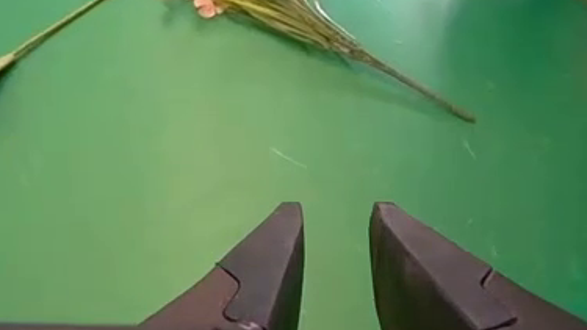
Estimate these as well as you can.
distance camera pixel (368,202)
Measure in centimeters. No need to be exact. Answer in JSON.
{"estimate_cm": 36}
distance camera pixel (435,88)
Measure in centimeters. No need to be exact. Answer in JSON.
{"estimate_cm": 42}
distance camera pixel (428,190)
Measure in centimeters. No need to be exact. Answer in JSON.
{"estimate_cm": 37}
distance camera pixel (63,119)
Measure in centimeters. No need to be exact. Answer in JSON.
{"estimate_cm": 40}
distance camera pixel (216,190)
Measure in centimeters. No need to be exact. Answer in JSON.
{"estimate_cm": 36}
